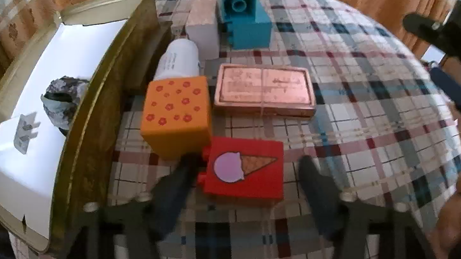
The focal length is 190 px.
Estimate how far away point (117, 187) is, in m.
0.11
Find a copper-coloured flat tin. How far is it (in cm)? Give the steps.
Position in the image: (264, 90)
Opposite edges: (216, 87), (314, 92)
Apparent size = sqrt((314 - 216)**2 + (92 - 87)**2) = 98 px
Real size ~ 7.3 cm
Depth = focal length * real size / apparent size = 190 * 7.3 / 98 = 14.2 cm
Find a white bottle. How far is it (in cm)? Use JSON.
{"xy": [178, 60], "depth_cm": 13.4}
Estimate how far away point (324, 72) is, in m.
0.18
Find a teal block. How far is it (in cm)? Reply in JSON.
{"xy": [246, 13], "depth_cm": 17.0}
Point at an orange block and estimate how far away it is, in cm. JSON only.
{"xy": [176, 111], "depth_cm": 10.2}
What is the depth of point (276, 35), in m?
0.21
